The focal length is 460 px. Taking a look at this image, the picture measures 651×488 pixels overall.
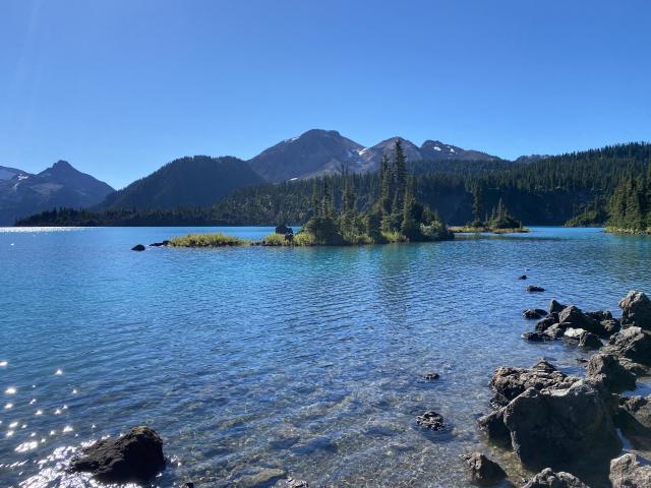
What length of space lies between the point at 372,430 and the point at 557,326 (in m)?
18.4

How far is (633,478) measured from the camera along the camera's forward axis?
10539mm

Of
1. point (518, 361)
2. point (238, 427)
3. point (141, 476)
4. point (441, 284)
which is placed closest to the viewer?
point (141, 476)

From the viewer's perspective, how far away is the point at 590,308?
36.1 meters

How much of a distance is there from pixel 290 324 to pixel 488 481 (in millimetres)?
19117

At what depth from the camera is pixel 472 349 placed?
24812 mm

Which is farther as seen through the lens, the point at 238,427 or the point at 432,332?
the point at 432,332

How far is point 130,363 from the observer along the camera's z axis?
22.1 m

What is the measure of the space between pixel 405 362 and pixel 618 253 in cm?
7221

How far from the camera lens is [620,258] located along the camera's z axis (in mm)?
69812

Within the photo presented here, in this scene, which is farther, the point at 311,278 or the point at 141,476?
the point at 311,278

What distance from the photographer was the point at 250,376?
20.4m

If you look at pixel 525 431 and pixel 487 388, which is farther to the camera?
pixel 487 388

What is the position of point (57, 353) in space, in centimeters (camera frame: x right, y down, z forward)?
(-1399, 571, 2378)

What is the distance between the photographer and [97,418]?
16125 millimetres

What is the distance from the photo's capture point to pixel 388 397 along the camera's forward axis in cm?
1828

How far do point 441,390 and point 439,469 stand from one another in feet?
19.5

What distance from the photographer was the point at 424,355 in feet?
77.9

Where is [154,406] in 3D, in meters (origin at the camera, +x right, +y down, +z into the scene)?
(-6.46, 6.12, 17.17)

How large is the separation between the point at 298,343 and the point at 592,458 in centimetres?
1558

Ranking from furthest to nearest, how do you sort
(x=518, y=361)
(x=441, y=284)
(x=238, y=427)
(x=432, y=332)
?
(x=441, y=284), (x=432, y=332), (x=518, y=361), (x=238, y=427)

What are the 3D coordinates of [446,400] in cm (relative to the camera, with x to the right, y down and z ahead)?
(477, 618, 1805)

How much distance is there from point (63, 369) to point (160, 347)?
4875 millimetres
